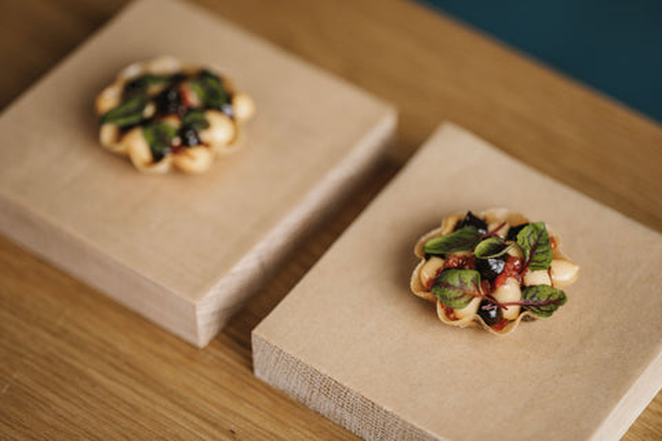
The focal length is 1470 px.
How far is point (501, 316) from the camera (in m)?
0.464
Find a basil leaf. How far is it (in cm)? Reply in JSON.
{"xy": [454, 241], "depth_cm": 47.4}
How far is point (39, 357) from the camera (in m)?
0.502
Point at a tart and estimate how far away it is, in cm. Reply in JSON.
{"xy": [491, 270], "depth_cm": 46.4}
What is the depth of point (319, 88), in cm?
54.3
